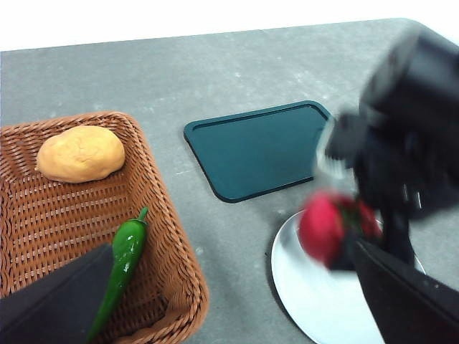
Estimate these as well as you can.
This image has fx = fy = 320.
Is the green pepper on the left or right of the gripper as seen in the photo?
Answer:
I'm going with left.
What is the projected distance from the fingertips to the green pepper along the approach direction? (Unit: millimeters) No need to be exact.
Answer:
About 180 millimetres along the axis.
